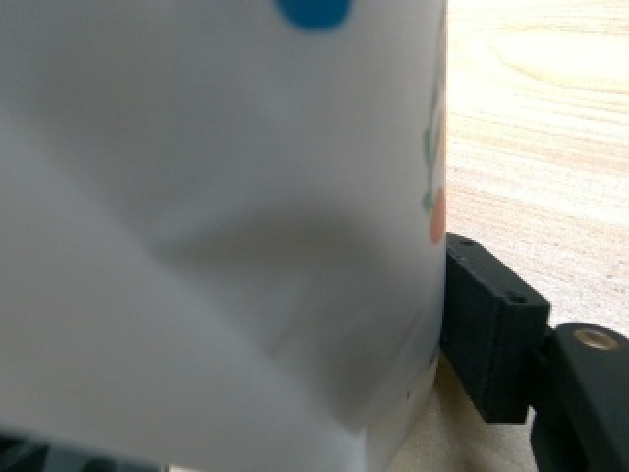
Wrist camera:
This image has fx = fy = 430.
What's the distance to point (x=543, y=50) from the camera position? Maybe 6.1 in.
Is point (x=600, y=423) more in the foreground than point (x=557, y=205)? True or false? True
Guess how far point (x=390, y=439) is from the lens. Around 3.3 in.
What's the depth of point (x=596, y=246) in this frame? About 4.4 in from the camera.
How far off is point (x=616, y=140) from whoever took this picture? The camera is 5.0 in from point (x=616, y=140).
